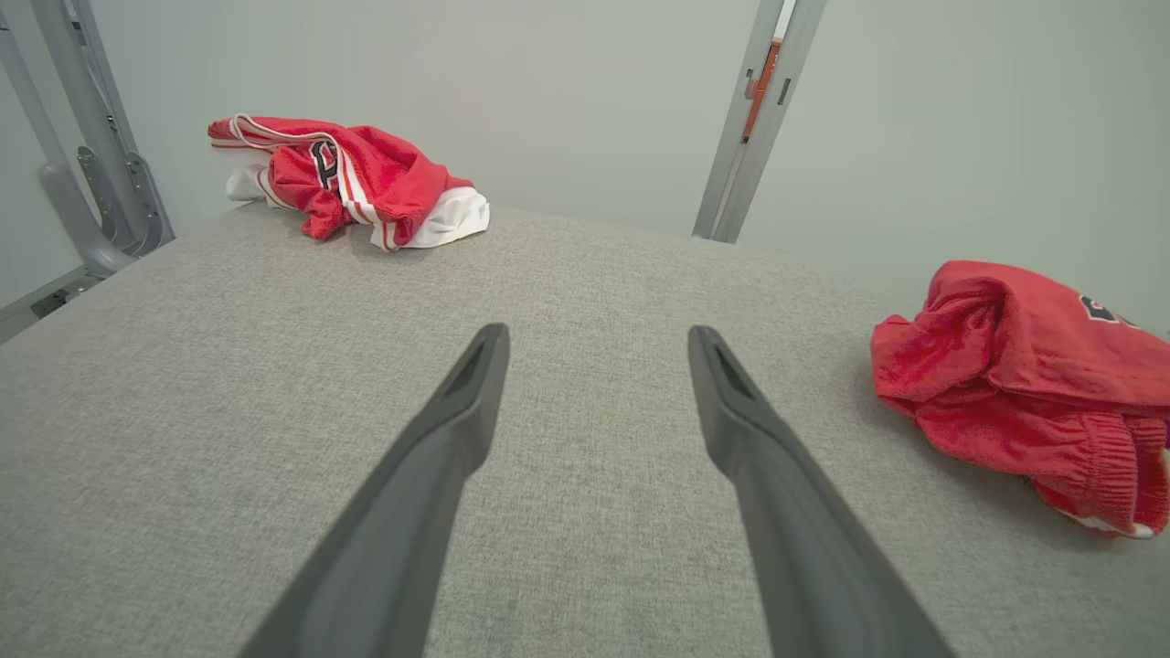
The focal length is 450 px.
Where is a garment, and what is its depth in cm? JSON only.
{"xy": [347, 175], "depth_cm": 32.8}
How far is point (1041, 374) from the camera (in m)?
0.20
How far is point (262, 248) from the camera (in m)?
0.33
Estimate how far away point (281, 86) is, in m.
0.67
